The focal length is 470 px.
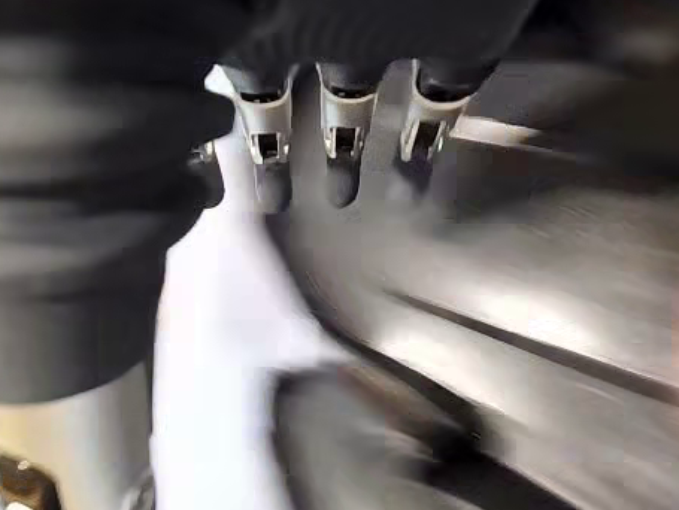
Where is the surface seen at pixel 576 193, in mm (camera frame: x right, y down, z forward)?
(81, -21, 168)

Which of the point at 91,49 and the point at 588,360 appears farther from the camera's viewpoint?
the point at 588,360

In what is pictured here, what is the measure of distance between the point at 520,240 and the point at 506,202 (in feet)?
0.051

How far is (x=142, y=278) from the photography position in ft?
0.220

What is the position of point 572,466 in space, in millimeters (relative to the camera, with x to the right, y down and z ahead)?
(85, 78, 176)

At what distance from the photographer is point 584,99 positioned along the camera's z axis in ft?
0.537

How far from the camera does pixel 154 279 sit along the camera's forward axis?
0.230 feet

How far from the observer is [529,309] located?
0.598 ft

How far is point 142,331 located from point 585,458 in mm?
168

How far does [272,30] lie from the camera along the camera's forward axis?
7.0 centimetres

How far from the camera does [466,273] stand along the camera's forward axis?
197 mm

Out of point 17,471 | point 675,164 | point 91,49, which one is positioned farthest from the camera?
point 675,164

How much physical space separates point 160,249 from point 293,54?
38 millimetres

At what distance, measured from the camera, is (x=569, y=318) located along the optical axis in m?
0.173

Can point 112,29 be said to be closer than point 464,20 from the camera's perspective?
Yes

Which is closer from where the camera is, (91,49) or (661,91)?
(91,49)

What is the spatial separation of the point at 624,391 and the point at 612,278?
0.127 ft

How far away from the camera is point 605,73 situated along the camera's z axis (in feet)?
0.521

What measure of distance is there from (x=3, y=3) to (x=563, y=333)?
18.1 cm

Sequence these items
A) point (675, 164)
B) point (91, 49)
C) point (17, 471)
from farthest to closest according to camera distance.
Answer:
1. point (675, 164)
2. point (17, 471)
3. point (91, 49)

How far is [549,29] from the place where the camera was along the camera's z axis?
16.6 cm

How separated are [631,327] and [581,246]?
0.031 m

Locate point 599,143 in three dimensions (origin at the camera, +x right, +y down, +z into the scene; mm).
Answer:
(86, -37, 163)
